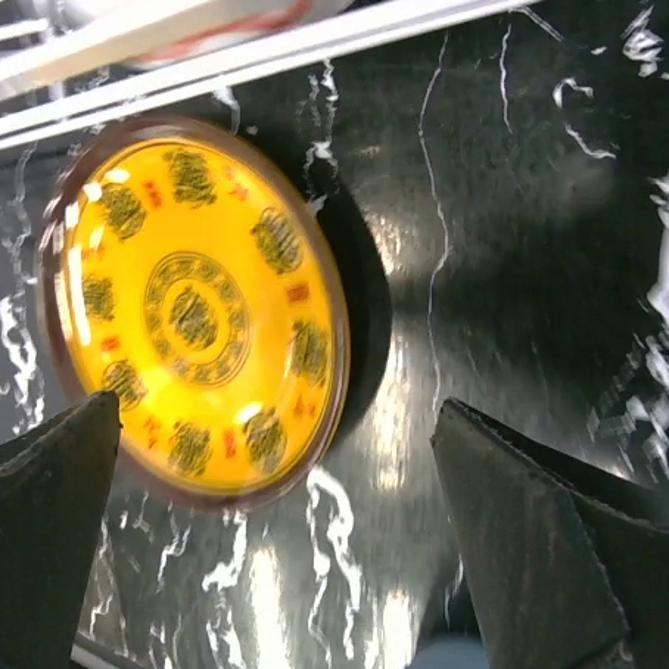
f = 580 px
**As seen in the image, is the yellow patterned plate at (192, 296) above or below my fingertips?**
Above.

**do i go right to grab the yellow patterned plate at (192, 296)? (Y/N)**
N.

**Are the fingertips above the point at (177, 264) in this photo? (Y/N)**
N.

